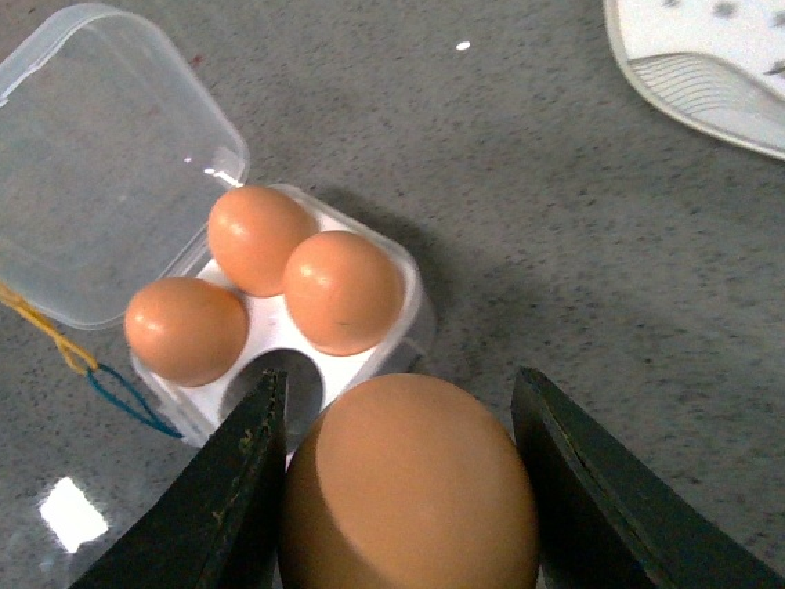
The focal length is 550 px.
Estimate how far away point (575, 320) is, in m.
0.201
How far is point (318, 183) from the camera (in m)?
0.292
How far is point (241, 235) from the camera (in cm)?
21.1
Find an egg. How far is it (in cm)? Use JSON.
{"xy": [408, 495], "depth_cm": 7.4}
